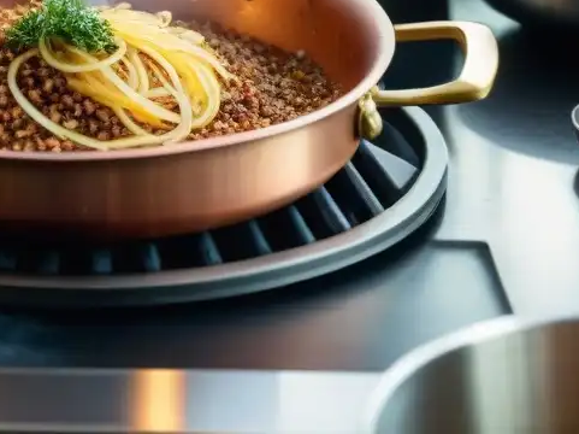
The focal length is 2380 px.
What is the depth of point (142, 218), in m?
1.187
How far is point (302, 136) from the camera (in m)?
1.209
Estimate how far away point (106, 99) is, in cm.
127.5
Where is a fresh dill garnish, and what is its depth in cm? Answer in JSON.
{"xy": [63, 24], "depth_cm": 129.3}
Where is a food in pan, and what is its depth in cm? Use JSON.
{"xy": [72, 80], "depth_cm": 128.3}
